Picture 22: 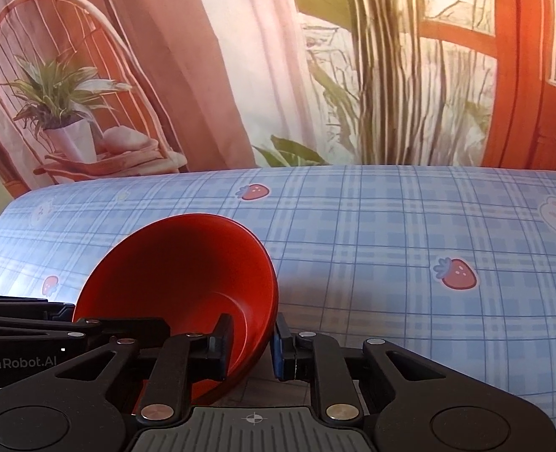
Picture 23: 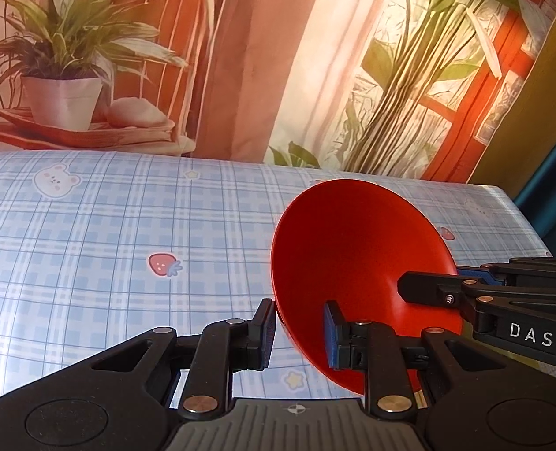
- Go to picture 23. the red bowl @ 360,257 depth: 0.184 m
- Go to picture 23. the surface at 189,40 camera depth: 0.369 m
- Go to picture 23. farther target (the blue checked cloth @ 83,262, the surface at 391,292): The blue checked cloth @ 83,262
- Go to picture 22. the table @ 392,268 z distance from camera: 0.202 m
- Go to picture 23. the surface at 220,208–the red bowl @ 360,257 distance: 0.194 m
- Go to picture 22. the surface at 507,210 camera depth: 0.213 m
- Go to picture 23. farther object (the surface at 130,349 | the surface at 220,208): The surface at 220,208
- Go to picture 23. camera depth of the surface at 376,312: 0.176 m
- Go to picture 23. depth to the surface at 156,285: 0.260 m
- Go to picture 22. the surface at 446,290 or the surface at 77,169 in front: The surface at 446,290
